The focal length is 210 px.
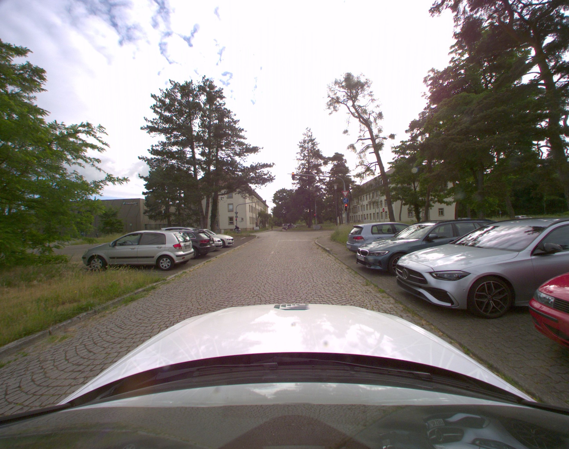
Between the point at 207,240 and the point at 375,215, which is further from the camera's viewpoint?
the point at 375,215

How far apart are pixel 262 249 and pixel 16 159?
33.5ft

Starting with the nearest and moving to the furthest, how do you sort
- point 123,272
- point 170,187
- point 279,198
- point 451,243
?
point 451,243 < point 123,272 < point 170,187 < point 279,198

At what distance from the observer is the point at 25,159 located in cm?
693

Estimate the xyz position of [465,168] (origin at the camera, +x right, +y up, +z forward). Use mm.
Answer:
(17564, 5338, 21153)

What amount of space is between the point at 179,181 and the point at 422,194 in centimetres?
3384

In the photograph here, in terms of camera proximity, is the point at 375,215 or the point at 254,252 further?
the point at 375,215

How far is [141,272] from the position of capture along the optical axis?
6540mm

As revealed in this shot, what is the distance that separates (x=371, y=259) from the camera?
621 cm

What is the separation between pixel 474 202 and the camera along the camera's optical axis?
872 inches

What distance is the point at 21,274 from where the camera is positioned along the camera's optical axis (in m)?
6.52

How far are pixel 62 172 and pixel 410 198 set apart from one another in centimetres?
3399

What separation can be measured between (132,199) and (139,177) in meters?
42.4

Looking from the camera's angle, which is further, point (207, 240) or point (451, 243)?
point (207, 240)

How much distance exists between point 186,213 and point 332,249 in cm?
5442

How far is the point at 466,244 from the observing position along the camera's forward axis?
4.33 m

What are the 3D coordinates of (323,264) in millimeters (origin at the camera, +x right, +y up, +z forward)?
(1309, -1523, 7981)

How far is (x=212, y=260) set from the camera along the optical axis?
1046 cm

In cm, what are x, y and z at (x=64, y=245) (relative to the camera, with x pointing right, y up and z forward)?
(-965, -94, 916)

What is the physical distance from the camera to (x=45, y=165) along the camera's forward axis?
315 inches

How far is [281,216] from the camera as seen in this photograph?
65749mm

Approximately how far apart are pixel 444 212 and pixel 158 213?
2826 inches

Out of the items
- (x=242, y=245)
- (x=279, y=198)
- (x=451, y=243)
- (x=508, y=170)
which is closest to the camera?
(x=451, y=243)
